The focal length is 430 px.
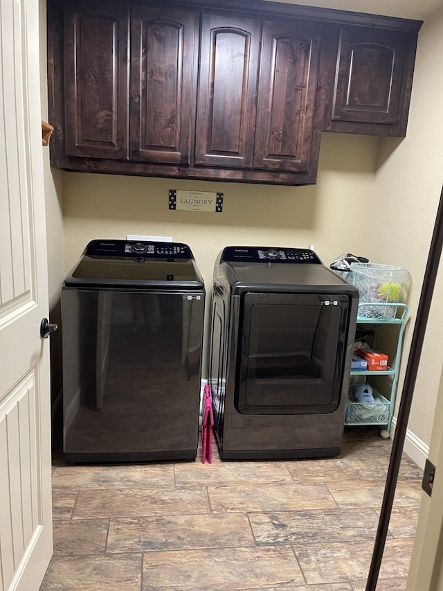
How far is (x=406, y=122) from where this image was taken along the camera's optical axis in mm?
2455

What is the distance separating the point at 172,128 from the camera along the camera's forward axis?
7.47ft

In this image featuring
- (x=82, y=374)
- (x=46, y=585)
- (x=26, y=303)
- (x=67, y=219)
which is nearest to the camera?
(x=26, y=303)

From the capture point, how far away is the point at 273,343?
7.02 feet

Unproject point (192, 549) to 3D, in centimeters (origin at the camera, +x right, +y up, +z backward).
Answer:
(-11, -97, -163)

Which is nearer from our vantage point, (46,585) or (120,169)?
(46,585)

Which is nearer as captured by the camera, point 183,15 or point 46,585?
point 46,585

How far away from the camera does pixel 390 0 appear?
213cm

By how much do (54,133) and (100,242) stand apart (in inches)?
24.9

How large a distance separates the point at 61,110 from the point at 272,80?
44.0 inches

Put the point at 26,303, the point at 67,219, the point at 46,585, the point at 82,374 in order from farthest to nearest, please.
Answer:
1. the point at 67,219
2. the point at 82,374
3. the point at 46,585
4. the point at 26,303

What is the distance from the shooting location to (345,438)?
8.31ft

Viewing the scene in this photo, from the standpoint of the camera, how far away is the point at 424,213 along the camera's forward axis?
228 centimetres

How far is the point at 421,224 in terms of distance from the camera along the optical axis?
7.57 feet

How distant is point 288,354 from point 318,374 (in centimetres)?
19

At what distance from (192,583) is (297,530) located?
499mm

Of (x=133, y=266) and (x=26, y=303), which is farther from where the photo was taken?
(x=133, y=266)

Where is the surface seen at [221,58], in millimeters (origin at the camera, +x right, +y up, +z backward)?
(2, 1247, -2244)

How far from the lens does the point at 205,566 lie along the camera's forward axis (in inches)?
61.1

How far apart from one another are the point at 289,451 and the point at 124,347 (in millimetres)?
1029

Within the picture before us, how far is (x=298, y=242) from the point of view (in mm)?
2820

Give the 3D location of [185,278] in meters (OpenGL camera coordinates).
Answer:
(-0.18, 0.08, -2.08)

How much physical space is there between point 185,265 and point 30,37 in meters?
1.32
